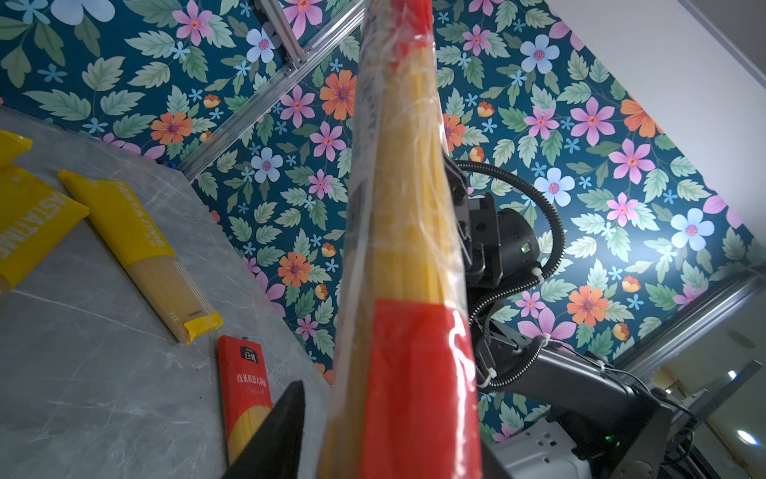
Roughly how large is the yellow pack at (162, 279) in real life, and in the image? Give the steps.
Real size ≈ 26.3 cm
Edge pixels: (92, 179), (201, 334)
Apparent size = √((201 - 92)² + (334 - 179)²) = 189 px
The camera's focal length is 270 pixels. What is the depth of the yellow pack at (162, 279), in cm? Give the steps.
Distance from the camera = focal length × real size / apparent size = 270 × 26.3 / 189 = 37.6 cm
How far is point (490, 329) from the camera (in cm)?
28.1
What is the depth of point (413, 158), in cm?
7.1
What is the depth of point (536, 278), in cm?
25.7
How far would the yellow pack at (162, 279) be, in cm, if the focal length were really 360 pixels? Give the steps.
Distance from the camera = focal length × real size / apparent size = 360 × 26.3 / 189 = 50.1 cm
